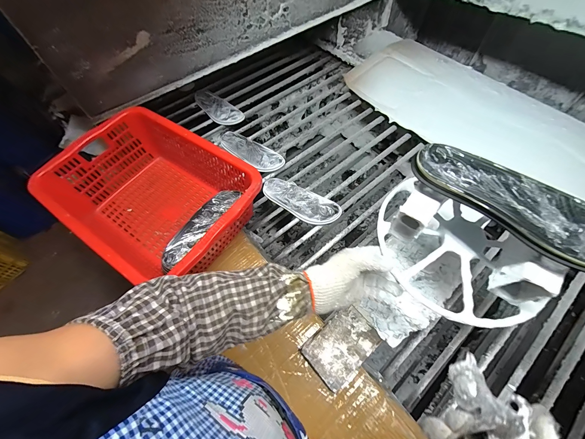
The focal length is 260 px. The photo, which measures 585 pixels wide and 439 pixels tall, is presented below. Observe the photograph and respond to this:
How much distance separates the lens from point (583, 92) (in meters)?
1.159

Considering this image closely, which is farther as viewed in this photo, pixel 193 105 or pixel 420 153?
pixel 193 105

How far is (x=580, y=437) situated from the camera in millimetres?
532

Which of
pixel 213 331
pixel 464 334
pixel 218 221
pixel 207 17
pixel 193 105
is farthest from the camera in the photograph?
pixel 193 105

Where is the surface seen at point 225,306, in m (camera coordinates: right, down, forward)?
(-0.092, 0.120, 0.355)

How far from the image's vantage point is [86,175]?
752 millimetres

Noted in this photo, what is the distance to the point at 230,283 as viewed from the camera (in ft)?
1.225

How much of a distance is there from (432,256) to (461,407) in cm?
22.4

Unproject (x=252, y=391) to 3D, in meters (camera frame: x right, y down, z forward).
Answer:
(-0.056, 0.240, 0.357)

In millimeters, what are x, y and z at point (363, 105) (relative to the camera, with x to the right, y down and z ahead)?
(317, -510, 1145)

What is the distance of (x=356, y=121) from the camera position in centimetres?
108.2

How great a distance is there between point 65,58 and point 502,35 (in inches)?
69.95

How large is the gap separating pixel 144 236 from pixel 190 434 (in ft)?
2.095

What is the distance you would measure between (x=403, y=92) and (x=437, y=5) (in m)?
0.819

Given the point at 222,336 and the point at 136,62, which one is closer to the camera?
the point at 222,336

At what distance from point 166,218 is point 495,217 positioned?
0.776 metres

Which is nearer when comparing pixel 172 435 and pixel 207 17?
pixel 172 435

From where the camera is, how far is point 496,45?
129.7 cm

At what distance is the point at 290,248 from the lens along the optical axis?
767 mm

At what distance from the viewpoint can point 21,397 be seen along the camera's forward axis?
6.45 inches

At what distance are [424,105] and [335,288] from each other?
2.947 feet

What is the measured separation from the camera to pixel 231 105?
1.084m

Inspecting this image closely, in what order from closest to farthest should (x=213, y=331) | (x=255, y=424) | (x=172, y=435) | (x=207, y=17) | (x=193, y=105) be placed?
(x=172, y=435), (x=255, y=424), (x=213, y=331), (x=207, y=17), (x=193, y=105)
